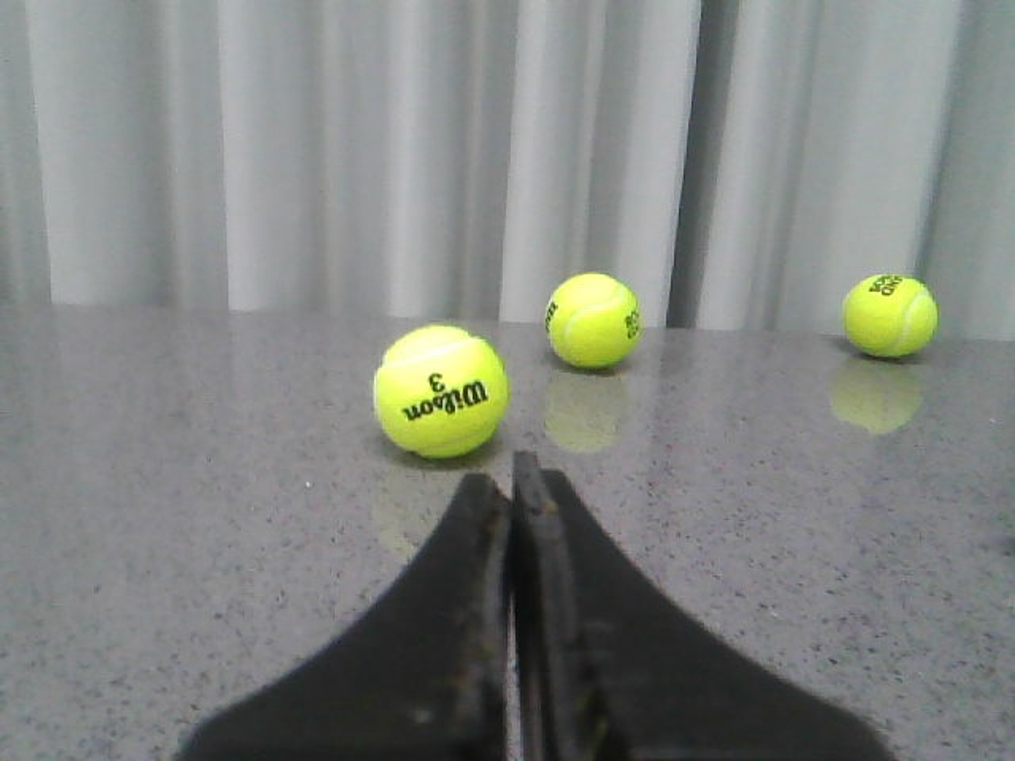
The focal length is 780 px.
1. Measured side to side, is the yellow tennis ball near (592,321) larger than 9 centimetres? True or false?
False.
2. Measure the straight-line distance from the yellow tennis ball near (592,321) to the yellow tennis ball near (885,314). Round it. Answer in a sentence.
The direct distance between the yellow tennis ball near (592,321) and the yellow tennis ball near (885,314) works out to 23 centimetres.
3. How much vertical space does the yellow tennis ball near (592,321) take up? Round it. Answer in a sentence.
In this pose, the height of the yellow tennis ball near (592,321) is 6 centimetres.
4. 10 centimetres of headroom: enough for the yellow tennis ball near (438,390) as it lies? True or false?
True.
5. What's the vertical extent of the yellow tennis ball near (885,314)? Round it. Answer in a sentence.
The yellow tennis ball near (885,314) stands 6 centimetres high.
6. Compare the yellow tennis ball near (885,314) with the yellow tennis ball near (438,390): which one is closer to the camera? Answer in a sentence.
Between the yellow tennis ball near (885,314) and the yellow tennis ball near (438,390), the one more in the foreground is the yellow tennis ball near (438,390).
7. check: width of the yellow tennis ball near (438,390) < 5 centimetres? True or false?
False.
